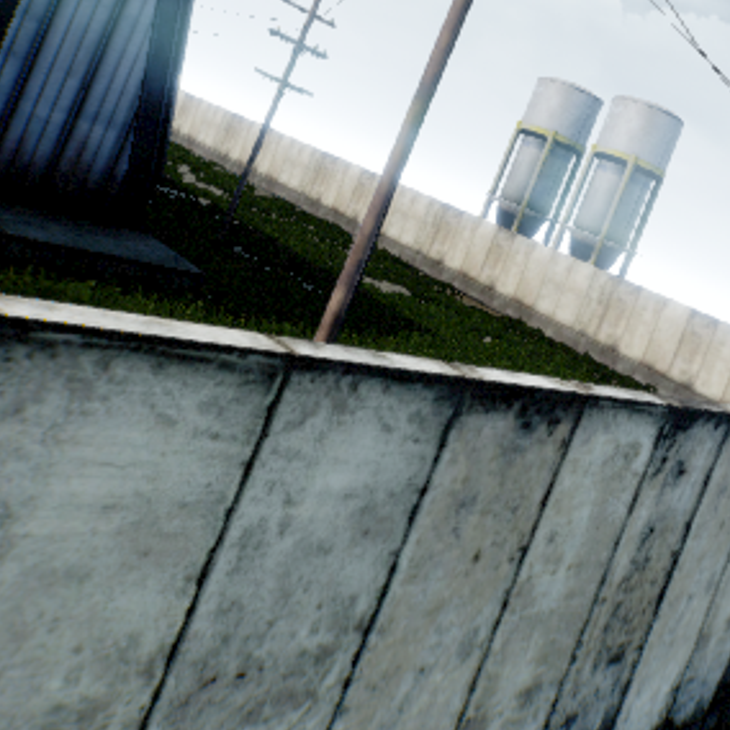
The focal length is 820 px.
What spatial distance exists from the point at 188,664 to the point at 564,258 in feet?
110

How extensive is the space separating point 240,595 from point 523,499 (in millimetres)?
1952

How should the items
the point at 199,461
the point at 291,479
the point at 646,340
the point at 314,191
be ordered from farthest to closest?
the point at 314,191 > the point at 646,340 > the point at 291,479 > the point at 199,461

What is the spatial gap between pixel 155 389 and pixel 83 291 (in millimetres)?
13741

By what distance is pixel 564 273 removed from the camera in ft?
117

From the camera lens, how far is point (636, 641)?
24.3 feet

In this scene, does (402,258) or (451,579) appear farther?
(402,258)

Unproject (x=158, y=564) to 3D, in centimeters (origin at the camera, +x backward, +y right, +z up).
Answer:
(-379, -79, -75)

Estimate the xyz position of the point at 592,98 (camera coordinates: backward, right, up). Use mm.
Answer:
(-43892, 12956, 15125)

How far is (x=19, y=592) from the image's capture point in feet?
11.4

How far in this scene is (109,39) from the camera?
19.8 m

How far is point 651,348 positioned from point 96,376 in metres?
31.6

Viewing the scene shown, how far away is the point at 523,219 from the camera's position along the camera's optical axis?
46.1 meters

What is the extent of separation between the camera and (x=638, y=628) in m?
7.35

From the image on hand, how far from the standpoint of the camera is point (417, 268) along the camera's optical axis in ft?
136

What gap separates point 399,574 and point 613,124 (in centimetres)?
4066

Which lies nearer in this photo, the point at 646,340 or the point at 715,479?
the point at 715,479

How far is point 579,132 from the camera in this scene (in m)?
44.4

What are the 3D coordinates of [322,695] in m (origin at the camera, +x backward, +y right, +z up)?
(-4.86, -0.16, -1.65)

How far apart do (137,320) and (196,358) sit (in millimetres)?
265

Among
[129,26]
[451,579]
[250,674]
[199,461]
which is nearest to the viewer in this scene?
[199,461]

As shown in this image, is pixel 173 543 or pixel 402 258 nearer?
pixel 173 543

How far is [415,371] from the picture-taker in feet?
13.9
